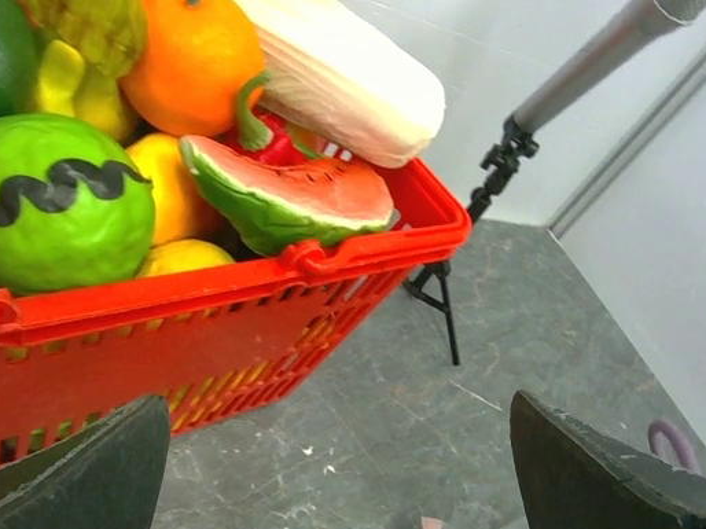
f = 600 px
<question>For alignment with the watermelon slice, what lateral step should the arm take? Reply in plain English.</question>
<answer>Measured sideways from the fingers, the position of the watermelon slice is 1.0cm left.</answer>
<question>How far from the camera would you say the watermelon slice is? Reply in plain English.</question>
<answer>The distance between the lens and the watermelon slice is 31.5cm.</answer>
